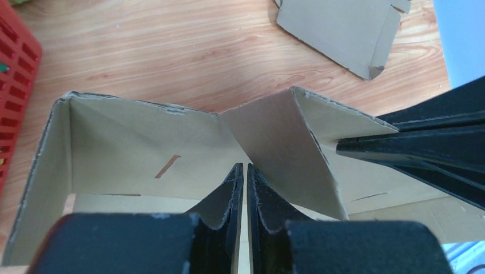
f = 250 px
Looking down the gripper's axis, the fingertips are behind the basket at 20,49 by 0.129 m.
Moving straight along its axis, the tool tip reaches the level of the cardboard sheet at 348,28 after 0.337 m.
Relative to my fingers, the basket is on my left.
Relative to the end effector, the cardboard sheet at 348,28 falls on the right.
